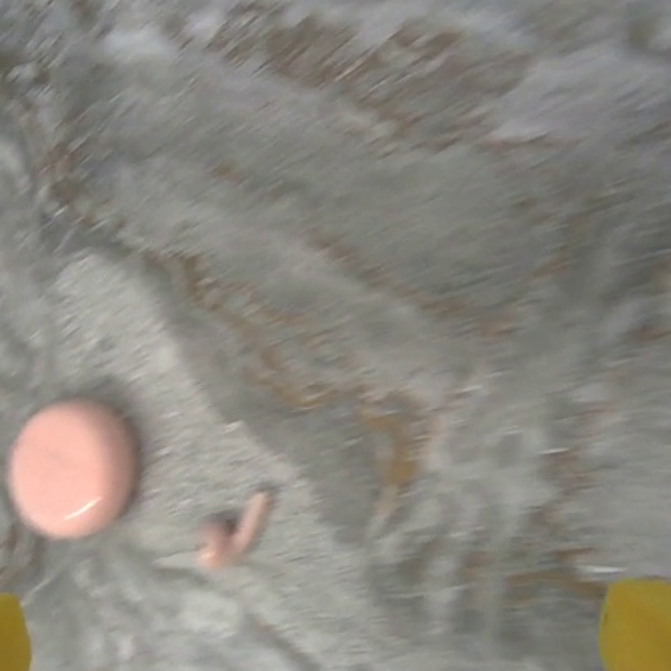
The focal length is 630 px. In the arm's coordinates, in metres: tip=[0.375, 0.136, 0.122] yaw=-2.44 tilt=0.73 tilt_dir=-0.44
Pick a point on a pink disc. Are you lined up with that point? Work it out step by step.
Pink disc: at (74, 451)
Going straight down, the gripper lands at: (431, 557)
Offset right in the picture ~ -0.121 m
Offset up in the picture ~ 0.035 m
Picture right, in the arm's axes = (cos(yaw), sin(yaw)) = (cos(-2.44), sin(-2.44)) = (-0.764, -0.645)
Picture up, in the arm's axes = (-sin(yaw), cos(yaw)) = (0.645, -0.764)
Move = offset right * picture right + offset up * picture up = -0.121 * (-0.764, -0.645) + 0.035 * (0.645, -0.764) = (0.115, 0.051) m
Goal = tip + move = (0.375, 0.136) + (0.115, 0.051) = (0.490, 0.187) m
Length of the move = sqrt(0.115**2 + 0.051**2) = 0.126 m
Lined up (within 0.02 m)? 0.126 >= 0.02, so no
